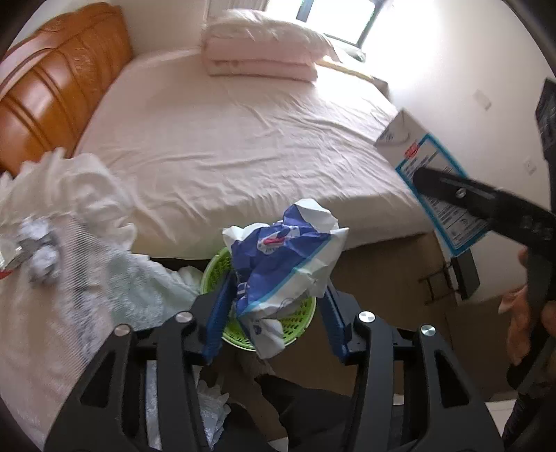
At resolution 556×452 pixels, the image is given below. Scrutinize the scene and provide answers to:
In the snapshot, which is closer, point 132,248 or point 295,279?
point 295,279

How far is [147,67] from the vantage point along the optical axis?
0.834 meters

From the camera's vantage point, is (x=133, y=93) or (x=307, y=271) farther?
(x=133, y=93)

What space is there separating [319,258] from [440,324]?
172.8cm

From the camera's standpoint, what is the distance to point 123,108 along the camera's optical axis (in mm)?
656

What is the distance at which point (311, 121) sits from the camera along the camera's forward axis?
0.851 metres

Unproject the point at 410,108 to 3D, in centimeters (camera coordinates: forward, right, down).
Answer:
(146.7, 126.7, -109.8)

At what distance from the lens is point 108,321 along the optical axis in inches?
7.18

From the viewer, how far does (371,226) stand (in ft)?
2.553

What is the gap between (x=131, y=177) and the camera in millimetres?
533

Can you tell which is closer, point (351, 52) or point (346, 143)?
point (346, 143)

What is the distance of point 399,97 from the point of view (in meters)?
1.546

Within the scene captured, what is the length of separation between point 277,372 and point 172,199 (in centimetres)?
86.4

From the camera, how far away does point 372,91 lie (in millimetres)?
1296

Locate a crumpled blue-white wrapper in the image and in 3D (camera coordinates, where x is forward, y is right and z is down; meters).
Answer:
[288, 257], at (0.096, 0.006, 0.014)

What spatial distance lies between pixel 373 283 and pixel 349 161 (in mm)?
745

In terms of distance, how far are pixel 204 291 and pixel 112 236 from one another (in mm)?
240

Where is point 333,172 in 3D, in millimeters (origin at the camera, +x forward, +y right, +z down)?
(716, 206, -188)
